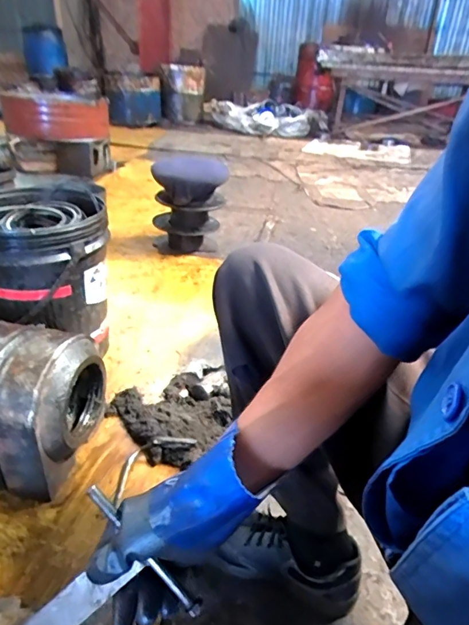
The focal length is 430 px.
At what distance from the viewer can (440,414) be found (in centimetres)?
22.2

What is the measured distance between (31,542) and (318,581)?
17.59 inches

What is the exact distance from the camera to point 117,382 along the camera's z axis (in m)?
1.031

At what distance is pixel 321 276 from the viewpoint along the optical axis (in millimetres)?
526

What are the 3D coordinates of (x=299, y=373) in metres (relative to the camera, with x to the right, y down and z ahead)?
(0.061, 0.057, 0.407)

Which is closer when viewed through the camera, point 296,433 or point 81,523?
point 296,433

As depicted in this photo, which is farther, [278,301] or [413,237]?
[278,301]

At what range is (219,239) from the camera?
2.015 metres

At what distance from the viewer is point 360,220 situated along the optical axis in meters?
2.386

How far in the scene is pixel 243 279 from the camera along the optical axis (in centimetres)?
52.4

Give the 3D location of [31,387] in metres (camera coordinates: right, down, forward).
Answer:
(-0.315, 0.117, 0.672)

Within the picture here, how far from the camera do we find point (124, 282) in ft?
5.144

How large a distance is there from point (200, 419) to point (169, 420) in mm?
65

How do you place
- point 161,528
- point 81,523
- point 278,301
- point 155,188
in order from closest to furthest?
point 161,528 < point 278,301 < point 81,523 < point 155,188

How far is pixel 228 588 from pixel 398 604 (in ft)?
0.827

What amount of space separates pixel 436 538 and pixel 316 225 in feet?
7.230

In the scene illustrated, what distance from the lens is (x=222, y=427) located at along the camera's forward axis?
89.1 cm

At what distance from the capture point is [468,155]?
0.947 feet

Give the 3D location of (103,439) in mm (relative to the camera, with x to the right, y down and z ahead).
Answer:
(-266, 258, 881)

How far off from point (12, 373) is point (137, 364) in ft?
1.474

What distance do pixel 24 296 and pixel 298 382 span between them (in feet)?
2.342

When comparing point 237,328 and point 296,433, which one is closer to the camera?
point 296,433

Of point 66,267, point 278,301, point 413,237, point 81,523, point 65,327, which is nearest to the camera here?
point 413,237
